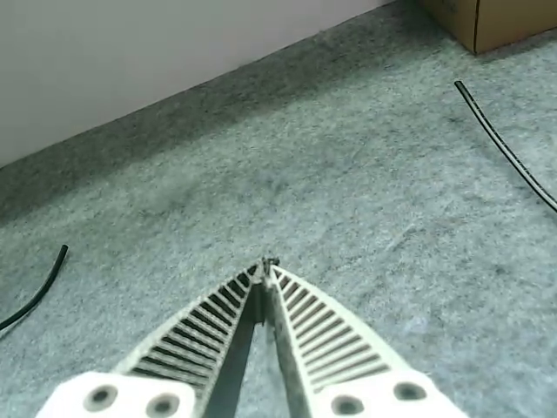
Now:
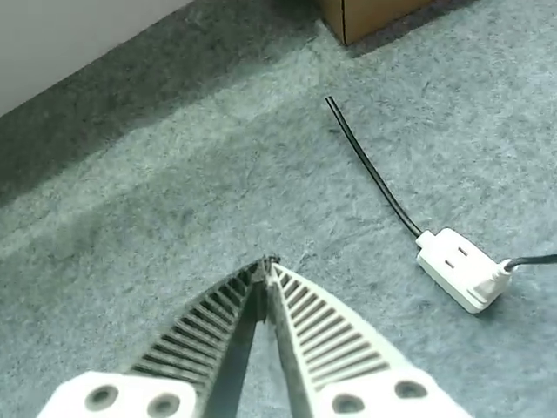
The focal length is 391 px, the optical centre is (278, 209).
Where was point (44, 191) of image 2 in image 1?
[156, 161]
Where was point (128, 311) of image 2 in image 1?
[201, 265]
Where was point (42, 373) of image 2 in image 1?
[99, 313]
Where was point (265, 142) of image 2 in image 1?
[377, 129]
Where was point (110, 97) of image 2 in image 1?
[233, 96]
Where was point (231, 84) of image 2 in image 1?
[348, 85]
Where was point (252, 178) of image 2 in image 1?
[358, 158]
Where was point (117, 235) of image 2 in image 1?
[210, 199]
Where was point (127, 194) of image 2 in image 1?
[228, 167]
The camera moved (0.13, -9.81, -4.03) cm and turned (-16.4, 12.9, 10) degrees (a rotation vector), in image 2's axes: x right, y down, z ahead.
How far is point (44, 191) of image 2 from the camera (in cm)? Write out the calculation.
Match in image 1: (156, 161)
Lens distortion: small
Corrected for the turn = (156, 161) rotated by (16.4, -12.9, -10) degrees = (16, 63)
Parallax in y = 63 - 191 = -128 px
Pixels from centre = 63 - 209 = -146 px
Depth = (focal length × move down - pixels from centre × move ahead) / parallax = (391 × (-9.81) - (-146) × (-4.03)) / (-128) = (-3835.71 - 588.38) / (-128) = -4424.09 / (-128) = 34.6 cm
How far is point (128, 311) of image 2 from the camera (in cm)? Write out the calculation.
Match in image 1: (201, 265)
Lens distortion: small
Corrected for the turn = (201, 265) rotated by (16.4, -12.9, -10) degrees = (106, 174)
Parallax in y = 174 - 311 = -137 px
Pixels from centre = 174 - 209 = -35 px
Depth = (focal length × move down - pixels from centre × move ahead) / parallax = (391 × (-9.81) - (-35) × (-4.03)) / (-137) = (-3835.71 - 141.05) / (-137) = -3976.76 / (-137) = 29.0 cm
